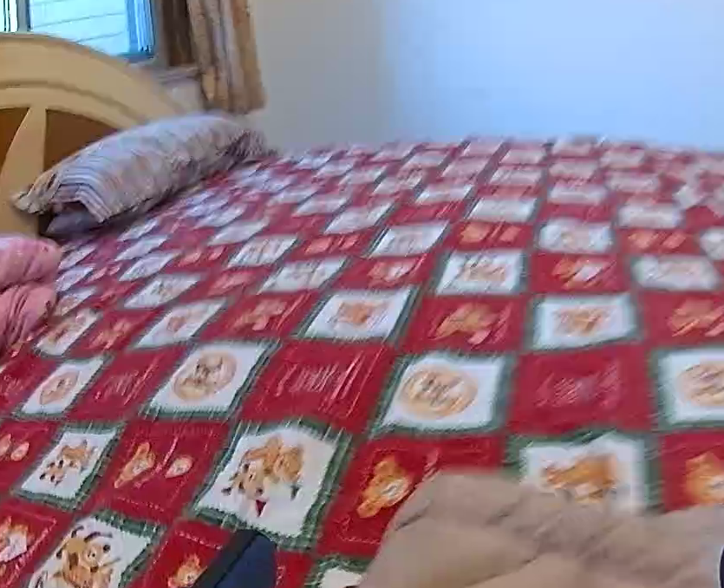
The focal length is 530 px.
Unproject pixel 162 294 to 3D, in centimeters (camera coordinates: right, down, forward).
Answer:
(-24.1, -0.7, 61.4)

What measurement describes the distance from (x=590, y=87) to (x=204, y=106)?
53.56 inches

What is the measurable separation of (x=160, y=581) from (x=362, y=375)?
0.664 ft

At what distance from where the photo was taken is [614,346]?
36.3 cm

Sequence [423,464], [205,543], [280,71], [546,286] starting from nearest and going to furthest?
[205,543] < [423,464] < [546,286] < [280,71]

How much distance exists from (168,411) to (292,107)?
1.867 m

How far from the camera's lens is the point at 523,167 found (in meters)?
0.902

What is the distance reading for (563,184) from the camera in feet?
2.555

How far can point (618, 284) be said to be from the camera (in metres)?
0.451

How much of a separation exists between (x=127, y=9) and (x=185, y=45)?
279 mm

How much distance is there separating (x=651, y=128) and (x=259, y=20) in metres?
1.550

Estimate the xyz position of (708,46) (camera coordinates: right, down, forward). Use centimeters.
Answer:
(117.4, -97.9, 151.6)

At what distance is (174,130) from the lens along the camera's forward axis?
118.5cm

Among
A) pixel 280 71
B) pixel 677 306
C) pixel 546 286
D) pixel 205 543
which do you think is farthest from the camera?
pixel 280 71

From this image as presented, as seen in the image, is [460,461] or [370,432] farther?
[370,432]

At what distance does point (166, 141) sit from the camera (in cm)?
113.9

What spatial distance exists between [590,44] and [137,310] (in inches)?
69.43

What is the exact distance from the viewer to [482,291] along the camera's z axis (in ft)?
1.572

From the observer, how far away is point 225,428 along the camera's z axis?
0.354 meters

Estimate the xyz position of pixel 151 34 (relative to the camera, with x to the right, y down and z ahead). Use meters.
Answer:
(-0.754, -0.879, 1.562)

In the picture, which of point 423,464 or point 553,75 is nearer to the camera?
point 423,464

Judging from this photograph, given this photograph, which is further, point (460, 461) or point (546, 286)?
point (546, 286)

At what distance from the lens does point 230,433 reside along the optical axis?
0.348 meters
